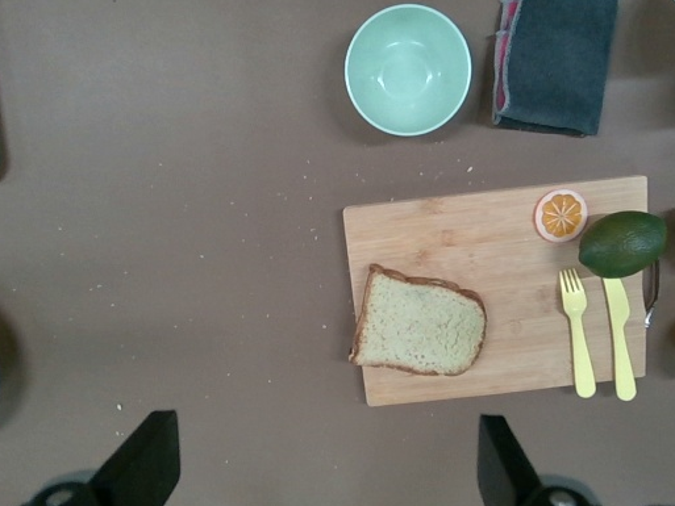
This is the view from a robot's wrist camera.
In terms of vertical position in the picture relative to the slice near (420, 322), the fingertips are further down.
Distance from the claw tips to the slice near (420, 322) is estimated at 404 millimeters.
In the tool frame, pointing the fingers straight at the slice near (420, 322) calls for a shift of 74 millimeters to the right and 75 millimeters down.
